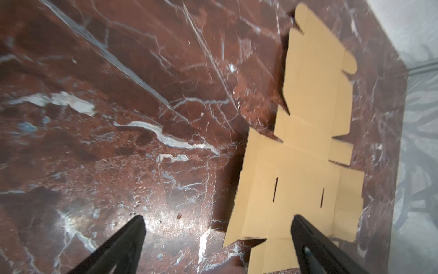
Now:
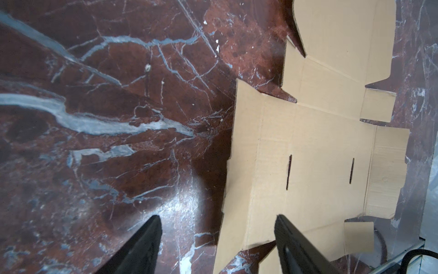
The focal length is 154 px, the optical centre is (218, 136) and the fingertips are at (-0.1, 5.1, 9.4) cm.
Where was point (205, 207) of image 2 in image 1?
[220, 203]
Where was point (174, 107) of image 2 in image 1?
[212, 137]
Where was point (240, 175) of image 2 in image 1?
[245, 184]
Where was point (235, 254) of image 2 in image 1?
[235, 240]
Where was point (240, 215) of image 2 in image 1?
[242, 210]
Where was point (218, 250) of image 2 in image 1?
[227, 234]
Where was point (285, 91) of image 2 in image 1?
[276, 135]
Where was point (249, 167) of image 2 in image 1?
[250, 181]
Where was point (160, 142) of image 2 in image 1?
[201, 156]
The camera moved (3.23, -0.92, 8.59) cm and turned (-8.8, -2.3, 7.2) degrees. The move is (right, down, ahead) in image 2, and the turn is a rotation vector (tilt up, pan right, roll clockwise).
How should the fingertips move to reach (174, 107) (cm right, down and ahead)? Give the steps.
Same point in image 1: (212, 137)
Lens distortion: small
Without the rotation = (212, 137) rotated by (8.8, 2.3, -7.2) degrees = (217, 114)
Disparity in x = 217 - 174 = 43 px
Pixels from centre = 217 - 218 = -1 px
Depth = (focal length · move right - pixels from centre · move ahead) / disparity = (154 · 3.23 - (-1) · 8.59) / 43 = (497.42 - (-8.59)) / 43 = 506.01 / 43 = 11.8 cm
Right of the camera ≈ -3.3 cm
Down from the camera ≈ -2.0 cm
From the fingertips = (right, down, depth) - fingertips = (-3.3, -2.0, 11.8) - (-0.1, 5.1, 9.4) = (-3.2, -7.1, 2.4) cm
If I closed now, would that point be between the fingertips? no
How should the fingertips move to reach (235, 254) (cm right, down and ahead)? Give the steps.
Same point in image 1: (235, 240)
Lens distortion: small
Without the rotation = (235, 240) rotated by (8.8, 2.3, -7.2) degrees = (250, 206)
Disparity in y = 206 - 254 = -48 px
Pixels from centre = 206 - 136 = 70 px
Depth = (focal length · move down - pixels from centre · move ahead) / disparity = (154 · (-0.92) - 70 · 8.59) / (-48) = (-141.68 - 601.3) / (-48) = -742.98 / (-48) = 15.5 cm
Right of the camera ≈ 1.7 cm
Down from the camera ≈ 11.1 cm
From the fingertips = (right, down, depth) - fingertips = (1.7, 11.1, 15.5) - (-0.1, 5.1, 9.4) = (1.8, 6.0, 6.1) cm
If I closed now, would that point be between the fingertips? no
